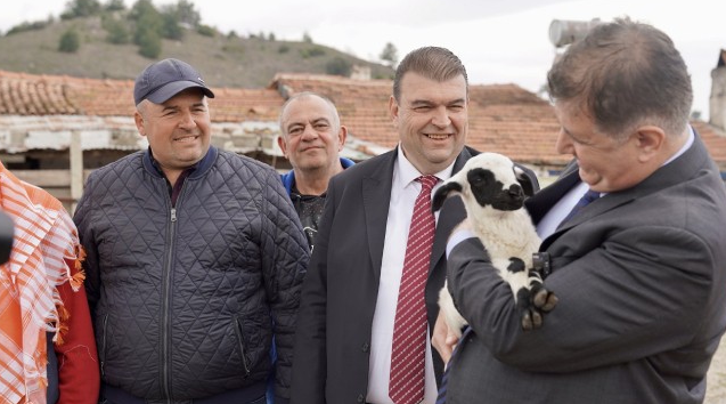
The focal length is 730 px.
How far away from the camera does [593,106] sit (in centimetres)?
167

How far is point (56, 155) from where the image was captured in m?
11.0

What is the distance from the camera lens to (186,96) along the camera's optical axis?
122 inches

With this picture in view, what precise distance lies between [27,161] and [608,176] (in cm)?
1086

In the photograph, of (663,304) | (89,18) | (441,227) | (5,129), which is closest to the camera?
(663,304)

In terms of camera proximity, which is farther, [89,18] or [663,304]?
[89,18]

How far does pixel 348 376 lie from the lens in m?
2.77

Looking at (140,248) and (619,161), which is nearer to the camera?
(619,161)

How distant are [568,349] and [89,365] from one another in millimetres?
2056

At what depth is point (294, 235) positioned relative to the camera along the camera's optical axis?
3167mm

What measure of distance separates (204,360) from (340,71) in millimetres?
58538

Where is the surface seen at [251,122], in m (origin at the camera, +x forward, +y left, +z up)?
(12.11, 1.84, 1.31)

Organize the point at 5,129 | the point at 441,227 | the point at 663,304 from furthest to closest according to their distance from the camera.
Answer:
1. the point at 5,129
2. the point at 441,227
3. the point at 663,304

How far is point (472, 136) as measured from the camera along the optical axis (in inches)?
624

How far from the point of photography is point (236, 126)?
12.1 m

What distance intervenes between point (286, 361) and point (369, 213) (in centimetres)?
76

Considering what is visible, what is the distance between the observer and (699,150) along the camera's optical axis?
1797mm

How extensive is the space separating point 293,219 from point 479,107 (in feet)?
51.5

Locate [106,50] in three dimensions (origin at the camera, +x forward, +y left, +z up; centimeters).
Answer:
(6078, 2123, 1250)

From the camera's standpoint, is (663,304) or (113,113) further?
(113,113)

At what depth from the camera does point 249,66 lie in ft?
205

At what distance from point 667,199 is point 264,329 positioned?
1.88m

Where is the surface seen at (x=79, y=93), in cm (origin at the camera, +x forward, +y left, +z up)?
(1404, 542, 208)
